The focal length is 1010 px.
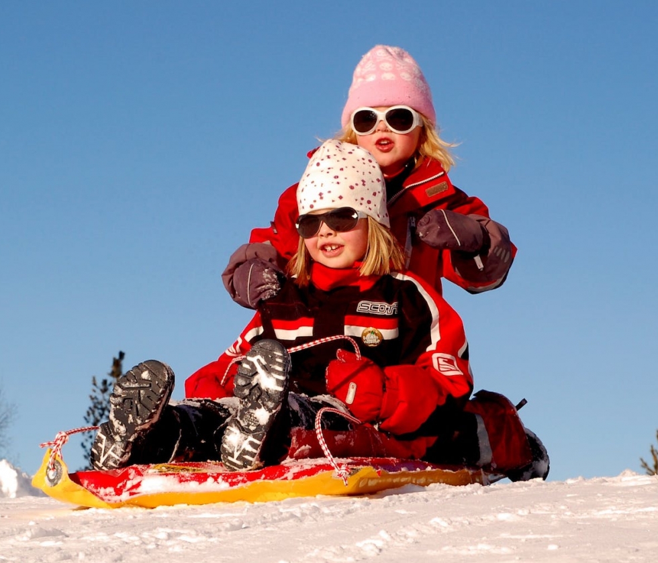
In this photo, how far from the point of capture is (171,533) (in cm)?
280

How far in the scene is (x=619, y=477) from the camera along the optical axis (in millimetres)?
4047

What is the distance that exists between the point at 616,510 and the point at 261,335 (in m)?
2.14

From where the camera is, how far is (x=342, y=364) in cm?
399

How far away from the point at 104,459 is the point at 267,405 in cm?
73

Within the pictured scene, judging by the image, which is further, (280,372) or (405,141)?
(405,141)

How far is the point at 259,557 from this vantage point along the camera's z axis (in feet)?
8.11

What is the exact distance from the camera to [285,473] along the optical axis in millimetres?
3602

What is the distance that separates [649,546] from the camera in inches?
91.5

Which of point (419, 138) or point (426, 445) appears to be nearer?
point (426, 445)

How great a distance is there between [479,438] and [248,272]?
130 centimetres

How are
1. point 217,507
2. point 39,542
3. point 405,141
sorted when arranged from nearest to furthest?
1. point 39,542
2. point 217,507
3. point 405,141

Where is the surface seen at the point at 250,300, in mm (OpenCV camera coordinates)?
(-360, 87, 4633)

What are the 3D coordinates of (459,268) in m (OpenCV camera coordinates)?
(0.64, -0.07, 4.93)

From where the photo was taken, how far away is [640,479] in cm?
384

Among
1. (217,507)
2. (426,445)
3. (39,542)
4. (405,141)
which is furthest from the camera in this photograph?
(405,141)

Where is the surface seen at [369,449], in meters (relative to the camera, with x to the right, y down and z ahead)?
(0.16, 0.67, 4.00)

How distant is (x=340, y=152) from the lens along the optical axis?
4.64 metres

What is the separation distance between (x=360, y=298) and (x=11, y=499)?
186cm

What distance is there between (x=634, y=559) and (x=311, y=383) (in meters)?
2.33

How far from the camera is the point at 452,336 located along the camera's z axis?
4.29 m

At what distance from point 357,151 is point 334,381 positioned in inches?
47.7
